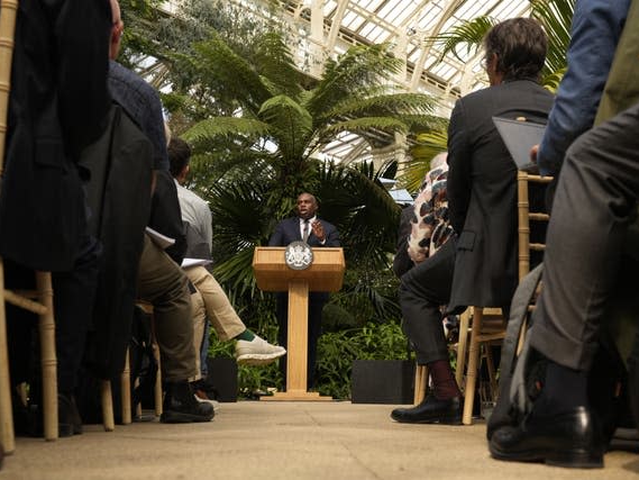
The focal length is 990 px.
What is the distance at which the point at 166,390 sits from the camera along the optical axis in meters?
3.67

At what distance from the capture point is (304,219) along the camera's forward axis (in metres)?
9.24

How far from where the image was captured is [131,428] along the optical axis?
3245mm

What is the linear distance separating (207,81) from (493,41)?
403 inches

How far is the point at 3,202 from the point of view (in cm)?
226

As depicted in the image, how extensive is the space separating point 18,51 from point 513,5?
24.4 metres

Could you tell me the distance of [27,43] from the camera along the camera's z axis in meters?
2.37

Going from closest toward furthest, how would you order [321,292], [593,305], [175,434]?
[593,305] → [175,434] → [321,292]

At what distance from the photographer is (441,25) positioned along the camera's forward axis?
2178 cm

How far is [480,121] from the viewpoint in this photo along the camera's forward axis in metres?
3.68

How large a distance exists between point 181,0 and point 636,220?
16.2 meters

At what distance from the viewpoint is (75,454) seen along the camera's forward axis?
215 centimetres

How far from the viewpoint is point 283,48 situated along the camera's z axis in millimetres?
13118

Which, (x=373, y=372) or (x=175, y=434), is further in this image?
(x=373, y=372)

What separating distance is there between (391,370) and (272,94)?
6.42 metres

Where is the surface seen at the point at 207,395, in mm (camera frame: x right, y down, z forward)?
(-786, 1085, 6939)

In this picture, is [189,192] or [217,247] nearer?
[189,192]

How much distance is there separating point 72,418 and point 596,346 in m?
1.53

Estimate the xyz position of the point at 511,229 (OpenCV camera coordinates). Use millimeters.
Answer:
(693, -36, 3575)

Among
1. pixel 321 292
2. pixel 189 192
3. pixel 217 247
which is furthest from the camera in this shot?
pixel 217 247

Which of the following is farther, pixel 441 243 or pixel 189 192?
pixel 189 192

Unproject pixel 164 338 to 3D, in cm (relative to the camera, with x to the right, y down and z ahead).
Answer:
(-58, 37, 368)

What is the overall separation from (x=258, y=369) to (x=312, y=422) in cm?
619
